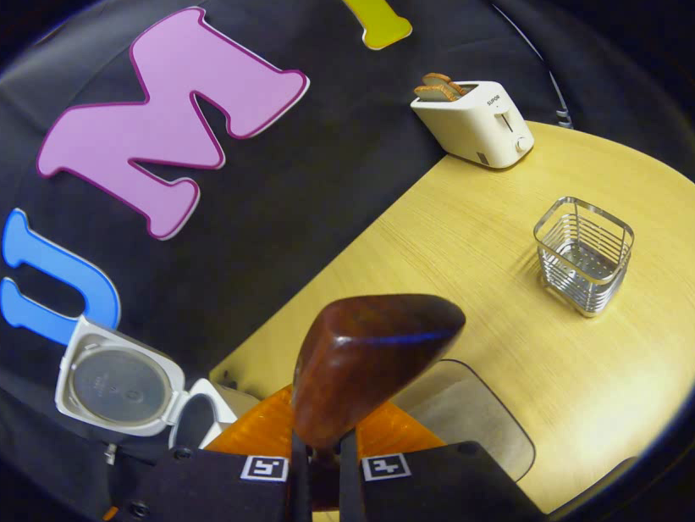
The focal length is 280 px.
> Estimate depth: the point at 309,241. [cm]
52.5 centimeters
> What's nearer the camera in this picture, the point at 410,431 or the point at 253,263?
The point at 410,431
> I'd like the distance from the camera to the point at 540,255. [cm]
25.7 centimeters
